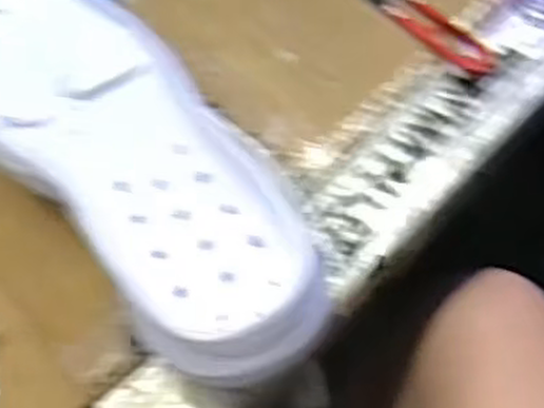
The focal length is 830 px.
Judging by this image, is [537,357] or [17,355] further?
[537,357]

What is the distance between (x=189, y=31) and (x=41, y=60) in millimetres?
93

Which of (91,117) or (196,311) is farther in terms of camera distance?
(91,117)

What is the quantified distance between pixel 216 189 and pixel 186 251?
0.107 ft

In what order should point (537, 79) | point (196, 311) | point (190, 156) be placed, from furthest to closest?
point (537, 79) > point (190, 156) > point (196, 311)

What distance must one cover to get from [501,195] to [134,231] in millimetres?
929

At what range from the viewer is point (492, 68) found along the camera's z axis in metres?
0.46

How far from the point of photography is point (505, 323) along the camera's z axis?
0.47 m

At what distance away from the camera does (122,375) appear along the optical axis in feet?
1.30

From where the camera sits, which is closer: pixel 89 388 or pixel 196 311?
pixel 196 311

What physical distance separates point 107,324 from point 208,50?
16.2cm

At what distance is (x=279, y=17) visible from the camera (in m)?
0.47

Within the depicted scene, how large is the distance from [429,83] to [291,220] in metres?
0.14

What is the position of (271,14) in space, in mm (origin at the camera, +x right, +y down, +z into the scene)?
(0, -109, 476)

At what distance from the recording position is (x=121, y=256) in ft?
1.16

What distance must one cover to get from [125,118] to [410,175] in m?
0.15

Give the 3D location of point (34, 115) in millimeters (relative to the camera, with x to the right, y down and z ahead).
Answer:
(-113, -42, 397)

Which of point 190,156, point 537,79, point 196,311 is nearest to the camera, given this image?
point 196,311

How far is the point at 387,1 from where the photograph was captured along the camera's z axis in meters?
0.48

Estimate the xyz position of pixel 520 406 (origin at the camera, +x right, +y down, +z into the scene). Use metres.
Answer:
(0.136, 0.111, 0.448)

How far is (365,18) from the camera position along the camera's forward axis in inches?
18.57

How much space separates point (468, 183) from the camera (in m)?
0.43

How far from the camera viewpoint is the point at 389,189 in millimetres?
428
